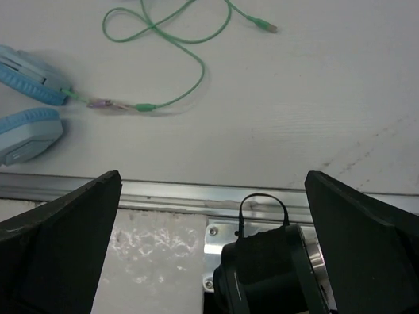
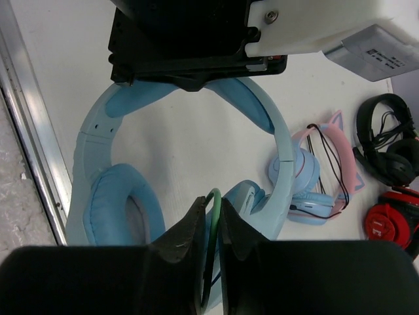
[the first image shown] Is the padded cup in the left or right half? left
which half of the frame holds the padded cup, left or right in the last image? left
